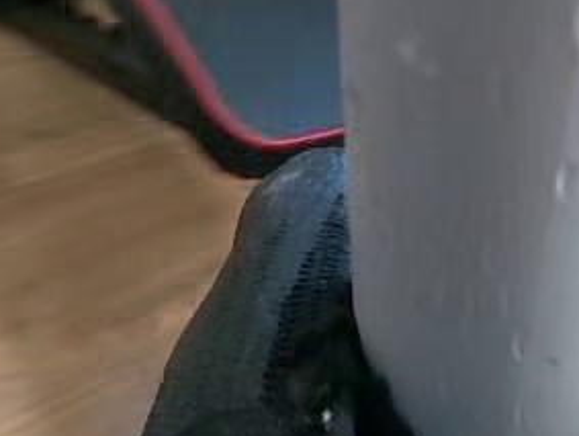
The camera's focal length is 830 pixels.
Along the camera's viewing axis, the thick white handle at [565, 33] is 2.0 in out.
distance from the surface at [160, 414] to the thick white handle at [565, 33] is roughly 1.6 in
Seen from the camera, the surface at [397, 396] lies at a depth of 2.4 in.
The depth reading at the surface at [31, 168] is 35.0 in.
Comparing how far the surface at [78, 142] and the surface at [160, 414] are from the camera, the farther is the surface at [78, 142].
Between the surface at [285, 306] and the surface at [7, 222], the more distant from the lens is the surface at [7, 222].
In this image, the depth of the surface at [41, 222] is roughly 34.3 in.
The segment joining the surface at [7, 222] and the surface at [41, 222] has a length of 1.3 in.
